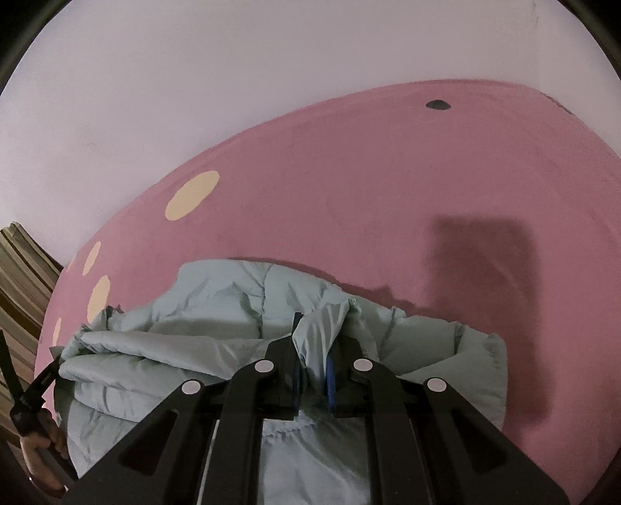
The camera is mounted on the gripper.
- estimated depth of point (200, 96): 12 inches
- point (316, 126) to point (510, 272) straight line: 11 inches
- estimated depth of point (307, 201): 8 inches
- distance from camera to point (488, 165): 7 inches
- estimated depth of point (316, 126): 11 inches
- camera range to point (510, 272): 5 inches
